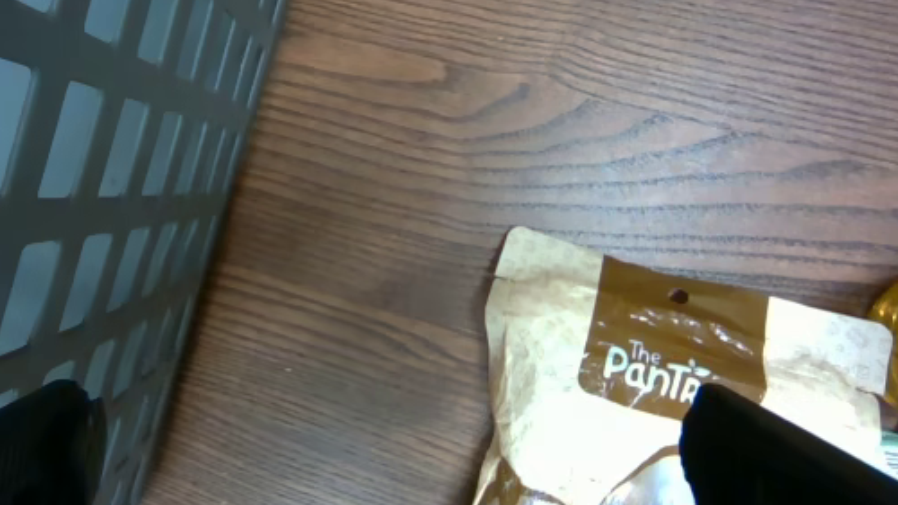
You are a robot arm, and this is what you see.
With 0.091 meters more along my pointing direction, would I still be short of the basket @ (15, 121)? no
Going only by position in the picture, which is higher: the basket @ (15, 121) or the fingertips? In the picture, the basket @ (15, 121) appears higher than the fingertips.
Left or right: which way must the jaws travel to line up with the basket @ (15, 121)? I'd say left.
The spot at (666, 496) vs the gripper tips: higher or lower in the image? In the image, the spot at (666, 496) appears lower than the gripper tips.
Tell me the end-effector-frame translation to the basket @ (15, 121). It's 0.070 meters to the left, 0.038 meters up and 0.039 meters forward in the gripper's frame.
